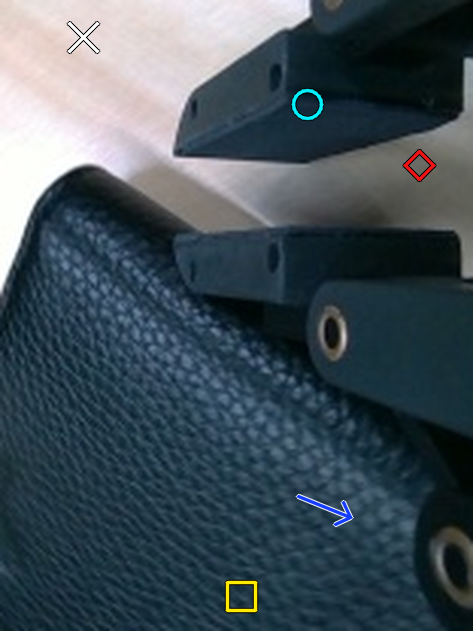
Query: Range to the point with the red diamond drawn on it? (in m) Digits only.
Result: 0.102
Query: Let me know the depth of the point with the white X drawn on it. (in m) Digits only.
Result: 0.126
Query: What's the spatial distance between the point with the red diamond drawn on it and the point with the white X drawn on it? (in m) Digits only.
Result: 0.072
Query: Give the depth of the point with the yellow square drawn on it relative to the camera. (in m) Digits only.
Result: 0.094
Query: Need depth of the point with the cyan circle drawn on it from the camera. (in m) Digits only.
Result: 0.070
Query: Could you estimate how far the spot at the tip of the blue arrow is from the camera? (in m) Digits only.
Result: 0.086
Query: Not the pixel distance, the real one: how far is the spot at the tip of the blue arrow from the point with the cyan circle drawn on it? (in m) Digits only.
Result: 0.051
